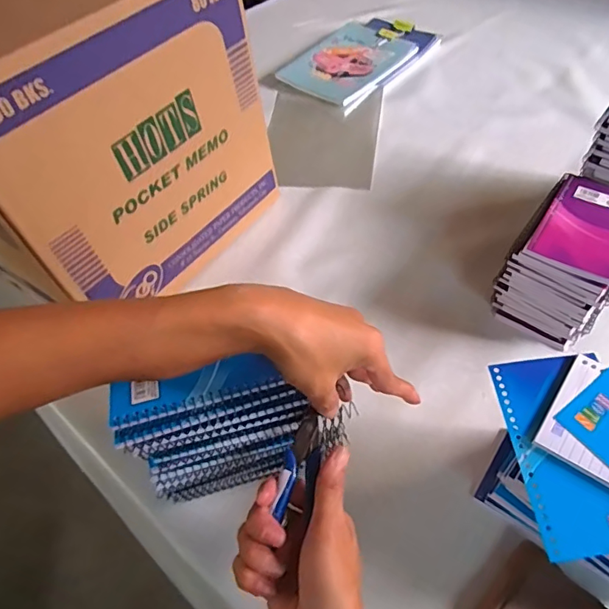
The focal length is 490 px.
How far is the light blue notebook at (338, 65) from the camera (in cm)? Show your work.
Opposite edges: (275, 76), (417, 47)
Physical size ≈ 25.4 cm
Size in pixels = √((417 − 275)² + (76 − 47)²) = 145 px
Distance = focal length × physical size / size in pixels = 490 × 25.4 / 145 = 85.8 cm
